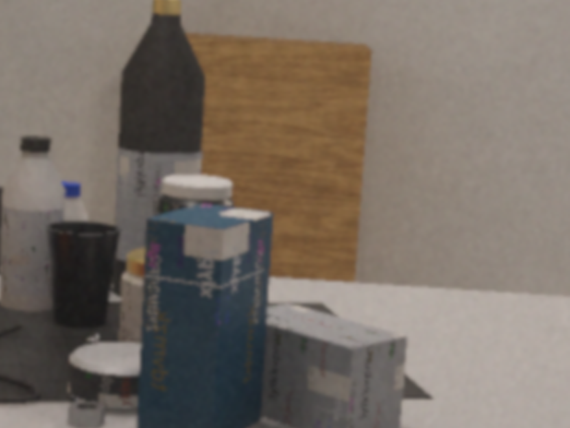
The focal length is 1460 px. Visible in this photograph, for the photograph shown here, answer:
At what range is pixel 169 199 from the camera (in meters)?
1.408

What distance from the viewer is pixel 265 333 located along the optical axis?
1.125m

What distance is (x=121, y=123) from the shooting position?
1507 millimetres

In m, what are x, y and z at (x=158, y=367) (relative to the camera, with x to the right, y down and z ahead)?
(-0.093, 0.113, 1.064)

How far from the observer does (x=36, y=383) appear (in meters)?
1.194

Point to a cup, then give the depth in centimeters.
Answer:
(81, 271), 136.3 centimeters

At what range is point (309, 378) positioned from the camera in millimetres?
1107

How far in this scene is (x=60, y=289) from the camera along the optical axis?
1.373m

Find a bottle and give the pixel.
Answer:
(156, 125)

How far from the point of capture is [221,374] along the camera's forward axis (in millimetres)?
1057

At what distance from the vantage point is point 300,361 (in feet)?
3.647
